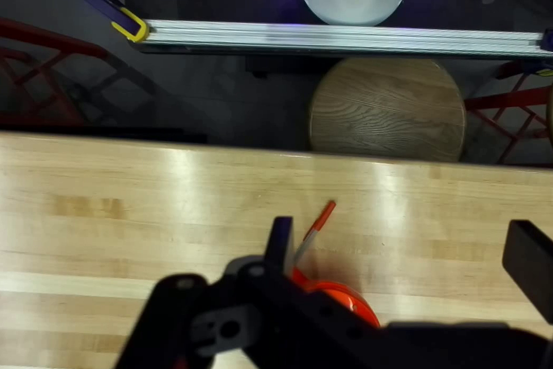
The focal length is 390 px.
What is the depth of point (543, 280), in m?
0.133
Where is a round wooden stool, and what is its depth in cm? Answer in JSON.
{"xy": [386, 106], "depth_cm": 80.5}
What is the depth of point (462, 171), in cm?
50.5
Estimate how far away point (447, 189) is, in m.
0.508
